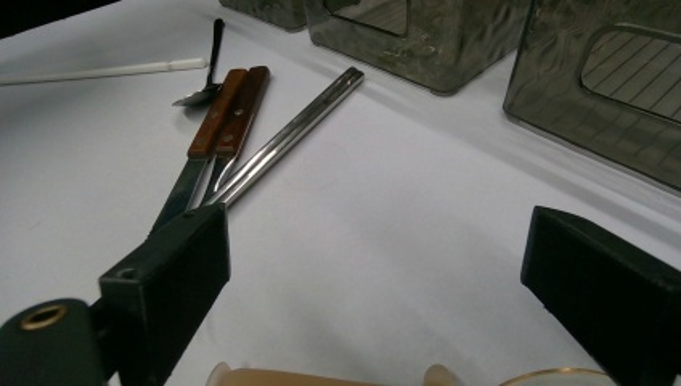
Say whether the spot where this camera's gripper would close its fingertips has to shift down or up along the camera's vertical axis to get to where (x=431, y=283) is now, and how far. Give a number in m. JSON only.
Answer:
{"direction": "down", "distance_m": 0.031}

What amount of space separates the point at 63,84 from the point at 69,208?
0.19 meters

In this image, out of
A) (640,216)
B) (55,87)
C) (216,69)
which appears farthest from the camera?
(55,87)

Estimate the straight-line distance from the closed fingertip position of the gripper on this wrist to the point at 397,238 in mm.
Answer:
54

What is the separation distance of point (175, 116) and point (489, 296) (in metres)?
0.24

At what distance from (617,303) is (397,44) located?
206 mm

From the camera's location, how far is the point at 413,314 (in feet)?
0.45

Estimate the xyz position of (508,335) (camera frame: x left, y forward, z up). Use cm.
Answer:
(-6.1, 12.7, -5.2)

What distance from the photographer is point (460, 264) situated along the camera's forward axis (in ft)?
0.49

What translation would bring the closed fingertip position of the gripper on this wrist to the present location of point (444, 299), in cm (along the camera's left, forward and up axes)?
(-3.3, 2.7, -3.6)

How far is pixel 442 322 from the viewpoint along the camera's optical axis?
0.13 meters

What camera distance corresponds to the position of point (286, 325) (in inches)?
5.54

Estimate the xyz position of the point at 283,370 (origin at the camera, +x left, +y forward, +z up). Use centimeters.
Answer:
(2.1, 12.9, -6.6)

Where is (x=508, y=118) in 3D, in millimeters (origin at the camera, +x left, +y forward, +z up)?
(-100, 207, 44)

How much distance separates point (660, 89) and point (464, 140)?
0.321 feet

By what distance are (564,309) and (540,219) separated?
21 mm

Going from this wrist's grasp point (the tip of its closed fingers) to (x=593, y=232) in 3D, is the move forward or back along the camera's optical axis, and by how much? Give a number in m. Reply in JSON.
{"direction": "back", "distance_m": 0.037}

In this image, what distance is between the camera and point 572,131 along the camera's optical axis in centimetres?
17.9

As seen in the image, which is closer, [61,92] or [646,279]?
[646,279]

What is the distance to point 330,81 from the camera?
26.2 centimetres

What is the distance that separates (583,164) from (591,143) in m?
0.01

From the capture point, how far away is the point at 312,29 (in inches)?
11.62

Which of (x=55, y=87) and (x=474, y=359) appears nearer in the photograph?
(x=474, y=359)

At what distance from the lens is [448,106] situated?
22.2 centimetres

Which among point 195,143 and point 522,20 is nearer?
point 195,143

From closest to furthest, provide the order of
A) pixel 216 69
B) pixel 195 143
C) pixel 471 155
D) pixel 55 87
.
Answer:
pixel 471 155 < pixel 195 143 < pixel 216 69 < pixel 55 87

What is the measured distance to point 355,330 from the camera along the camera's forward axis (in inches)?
5.35
